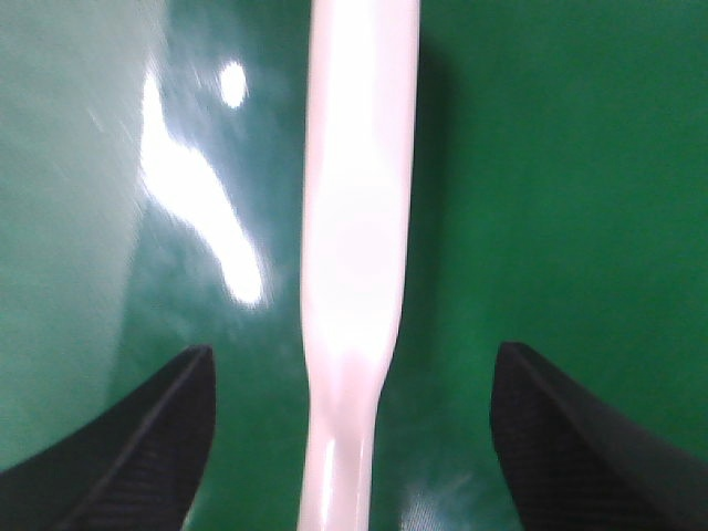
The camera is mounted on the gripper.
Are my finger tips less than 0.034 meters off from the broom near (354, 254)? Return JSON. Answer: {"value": false}
